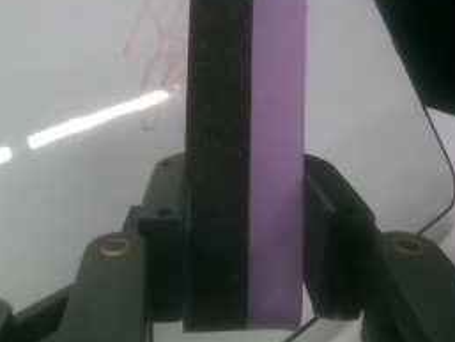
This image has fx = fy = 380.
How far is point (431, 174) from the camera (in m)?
0.31
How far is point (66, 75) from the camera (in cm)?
19.6
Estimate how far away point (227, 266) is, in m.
0.08
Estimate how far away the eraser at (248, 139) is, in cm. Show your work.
Physical size ≈ 2.6 cm
Endpoints: (187, 138), (304, 141)
Apparent size = √((304 − 187)² + (141 − 138)²) = 117 px
Depth = focal length × physical size / apparent size = 380 × 2.6 / 117 = 8.4 cm
